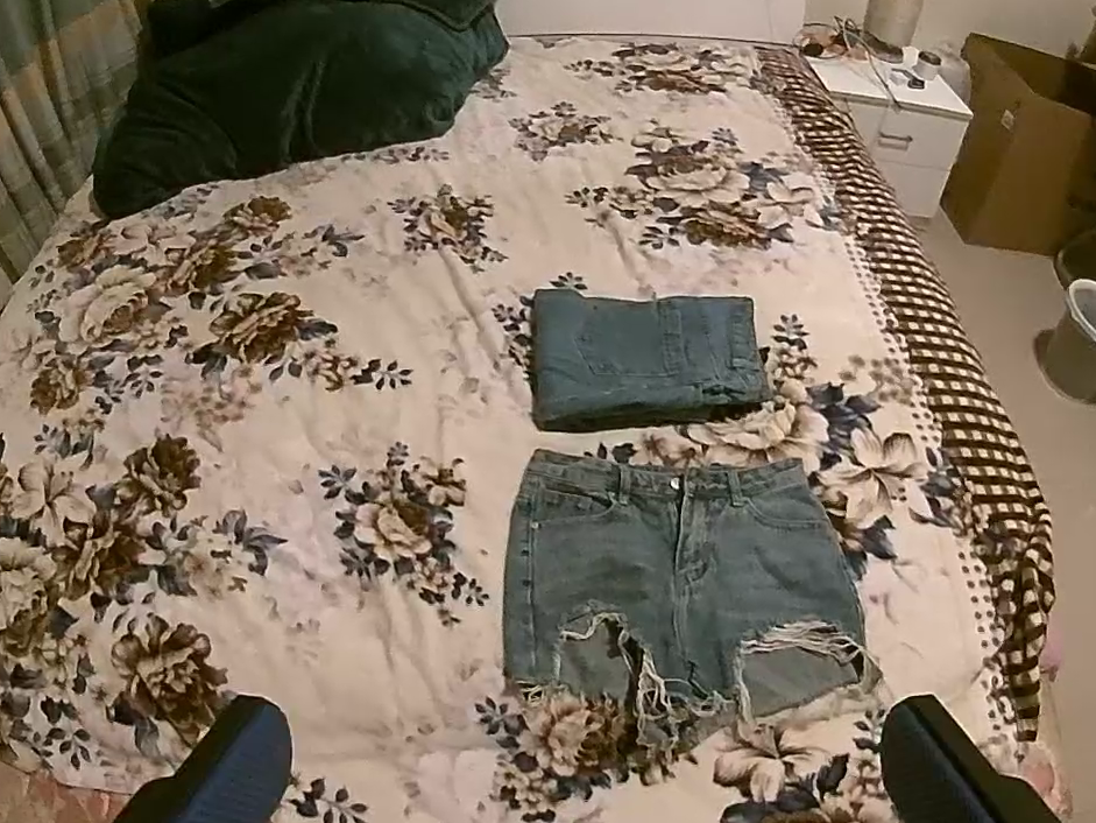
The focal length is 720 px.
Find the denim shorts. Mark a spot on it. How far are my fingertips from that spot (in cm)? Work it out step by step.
Where the fingertips would meet: at (582, 675), depth ≈ 13.1 cm
Denim shorts: at (679, 591), depth ≈ 79.4 cm
Forward = object depth - fingertip depth = 79.4 - 13.1 = 66.3 cm
Right of the fingertips ≈ 10.8 cm
Down from the fingertips ≈ 8.1 cm
Distance = sqrt(forward^2 + right^2 + down^2) = sqrt(66.3^2 + 10.8^2 + 8.1^2) = 67.7 cm
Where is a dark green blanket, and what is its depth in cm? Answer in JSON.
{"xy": [301, 49], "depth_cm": 117.7}
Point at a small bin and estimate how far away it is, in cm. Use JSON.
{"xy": [1093, 337], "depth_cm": 144.7}
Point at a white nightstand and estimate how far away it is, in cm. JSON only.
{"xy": [900, 131], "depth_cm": 166.5}
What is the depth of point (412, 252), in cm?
110.9
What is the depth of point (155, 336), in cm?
100.3
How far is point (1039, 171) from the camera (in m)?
1.685
